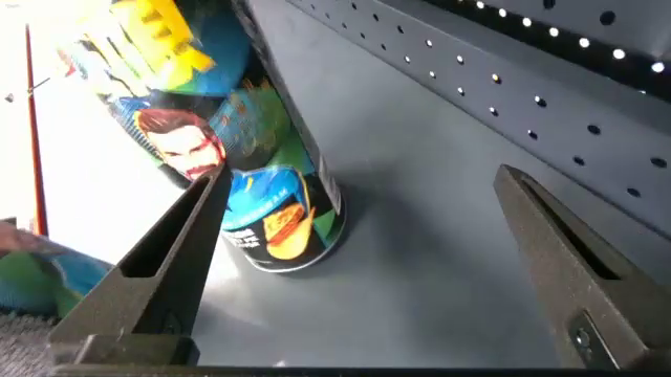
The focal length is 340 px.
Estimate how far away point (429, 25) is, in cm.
19.3
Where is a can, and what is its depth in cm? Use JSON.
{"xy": [171, 58], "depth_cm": 10.5}
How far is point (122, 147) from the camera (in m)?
0.298
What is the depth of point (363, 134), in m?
0.231
